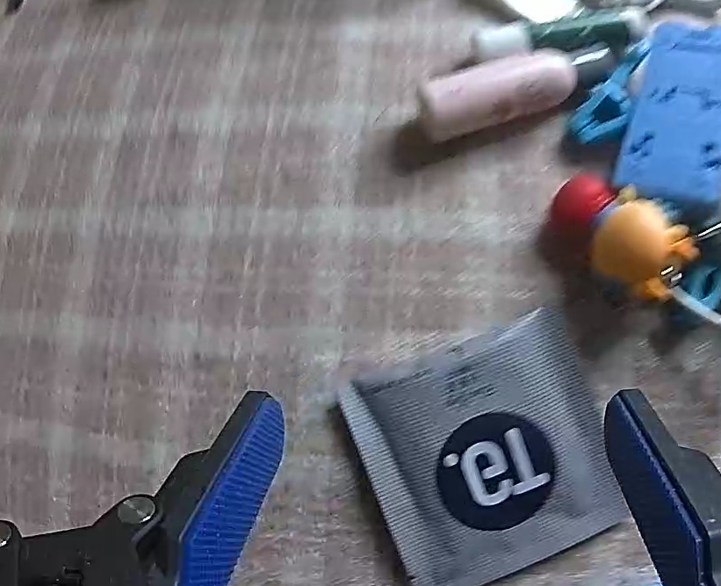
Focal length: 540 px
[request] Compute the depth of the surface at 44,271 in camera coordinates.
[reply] 0.171 m
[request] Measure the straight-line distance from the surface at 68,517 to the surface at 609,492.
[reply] 0.177 m
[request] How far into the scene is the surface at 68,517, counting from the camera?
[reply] 0.154 m
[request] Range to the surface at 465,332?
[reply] 0.158 m
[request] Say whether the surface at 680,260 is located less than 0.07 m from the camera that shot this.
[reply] no
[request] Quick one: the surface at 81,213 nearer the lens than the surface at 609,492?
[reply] no
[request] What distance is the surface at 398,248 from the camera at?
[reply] 0.165 m
